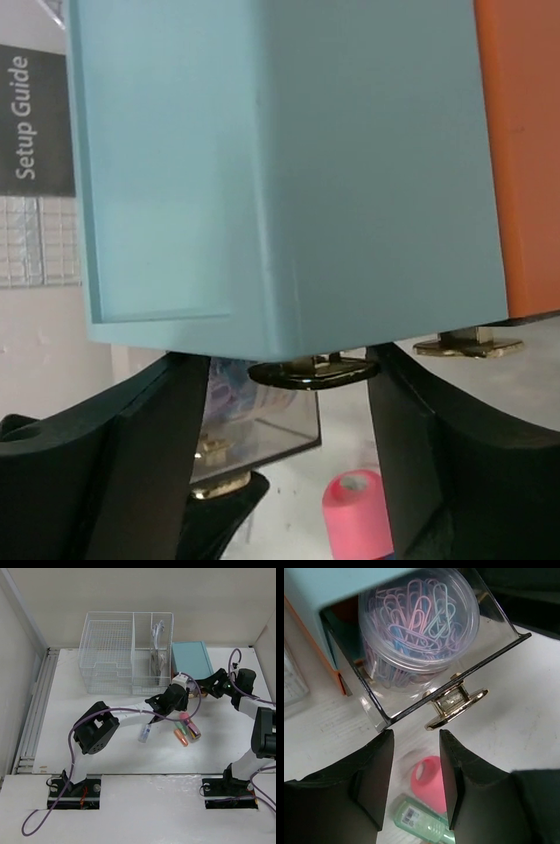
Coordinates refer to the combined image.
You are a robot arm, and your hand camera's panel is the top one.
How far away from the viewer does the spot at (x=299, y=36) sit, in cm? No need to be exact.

about 8 centimetres

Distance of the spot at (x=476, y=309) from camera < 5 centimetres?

no

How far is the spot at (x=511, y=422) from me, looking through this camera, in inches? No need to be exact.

about 3 inches

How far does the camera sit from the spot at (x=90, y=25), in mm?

about 187 millimetres

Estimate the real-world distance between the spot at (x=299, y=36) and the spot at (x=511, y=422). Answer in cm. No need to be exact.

about 8 centimetres

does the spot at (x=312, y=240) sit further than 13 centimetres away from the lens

no

